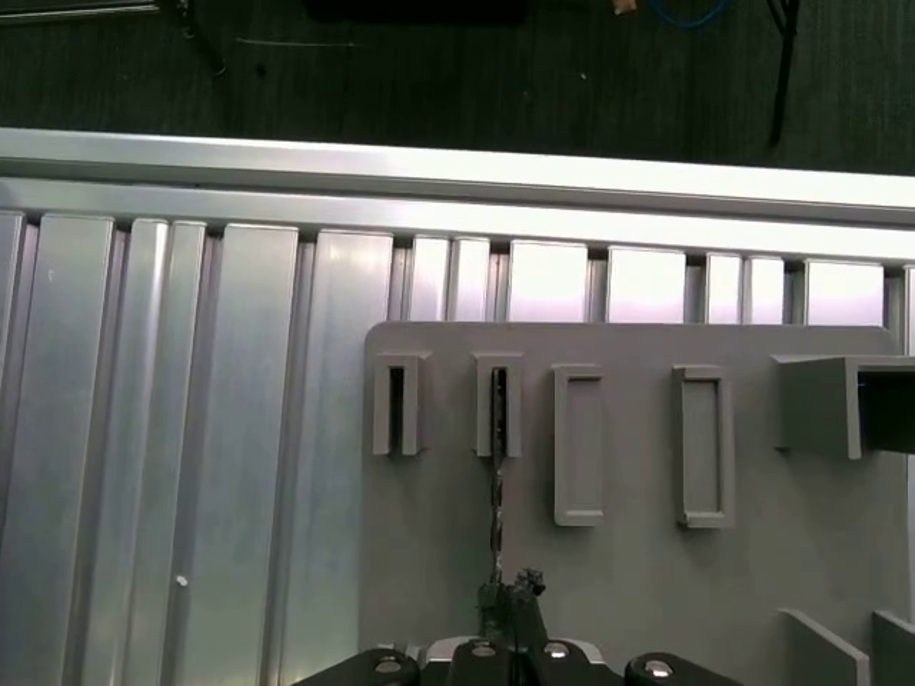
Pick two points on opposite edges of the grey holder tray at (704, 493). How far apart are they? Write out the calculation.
Physical span ≈ 20.8 cm
Opposite edges: (363, 500), (905, 507)
Span in the image = √((905 − 363)² + (507 − 500)²) = 542 px
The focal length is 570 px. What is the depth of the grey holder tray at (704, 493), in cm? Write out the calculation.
Depth = focal length × physical span / span in the image = 570 × 20.8 / 542 = 21.9 cm
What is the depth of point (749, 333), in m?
0.219
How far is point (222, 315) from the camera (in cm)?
22.9
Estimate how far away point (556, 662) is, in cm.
11.2
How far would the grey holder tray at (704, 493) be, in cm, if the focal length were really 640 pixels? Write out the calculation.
Depth = focal length × physical span / span in the image = 640 × 20.8 / 542 = 24.6 cm
